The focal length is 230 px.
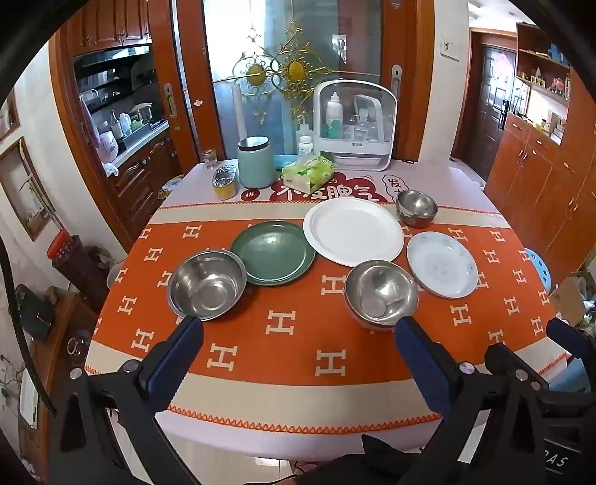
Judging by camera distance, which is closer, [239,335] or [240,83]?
[239,335]

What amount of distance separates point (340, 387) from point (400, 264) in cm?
27.7

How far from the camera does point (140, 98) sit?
148.4 centimetres

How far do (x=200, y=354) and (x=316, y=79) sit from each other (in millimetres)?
847

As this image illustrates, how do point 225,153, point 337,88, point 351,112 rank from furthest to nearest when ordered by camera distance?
point 225,153 → point 351,112 → point 337,88

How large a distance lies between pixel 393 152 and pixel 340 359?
79.5 cm

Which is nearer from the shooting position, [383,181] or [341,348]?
[341,348]

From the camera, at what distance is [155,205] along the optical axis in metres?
1.551

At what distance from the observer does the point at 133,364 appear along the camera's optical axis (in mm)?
64

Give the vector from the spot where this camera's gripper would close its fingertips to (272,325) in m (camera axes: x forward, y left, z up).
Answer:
(0.239, 0.039, -0.086)

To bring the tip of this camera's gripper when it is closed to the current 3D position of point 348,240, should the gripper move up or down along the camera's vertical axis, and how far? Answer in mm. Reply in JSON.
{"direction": "up", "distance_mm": 63}

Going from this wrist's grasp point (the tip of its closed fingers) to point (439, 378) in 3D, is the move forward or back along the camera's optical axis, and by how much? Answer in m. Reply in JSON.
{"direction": "back", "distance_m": 0.068}

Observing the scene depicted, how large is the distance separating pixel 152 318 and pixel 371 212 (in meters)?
0.556

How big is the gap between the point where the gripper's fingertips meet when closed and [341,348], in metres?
0.247

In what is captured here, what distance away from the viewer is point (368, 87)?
0.546m

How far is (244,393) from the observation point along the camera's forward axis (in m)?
0.291

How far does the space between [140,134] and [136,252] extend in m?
1.419

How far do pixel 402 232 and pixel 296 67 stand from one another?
637 millimetres

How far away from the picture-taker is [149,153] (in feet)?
4.516

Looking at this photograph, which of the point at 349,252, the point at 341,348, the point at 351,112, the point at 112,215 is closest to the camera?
the point at 341,348

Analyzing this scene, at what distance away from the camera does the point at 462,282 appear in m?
0.388

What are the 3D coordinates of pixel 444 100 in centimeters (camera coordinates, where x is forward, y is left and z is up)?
(57.9, -55.8, 57.4)

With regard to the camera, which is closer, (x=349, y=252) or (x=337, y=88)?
(x=349, y=252)

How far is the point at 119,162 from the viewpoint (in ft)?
3.456

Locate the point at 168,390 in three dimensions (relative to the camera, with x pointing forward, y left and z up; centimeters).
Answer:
(6.8, 5.1, -5.4)

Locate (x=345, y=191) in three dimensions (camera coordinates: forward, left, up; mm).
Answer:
(632, -141, 176)

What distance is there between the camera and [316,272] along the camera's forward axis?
44.2 cm
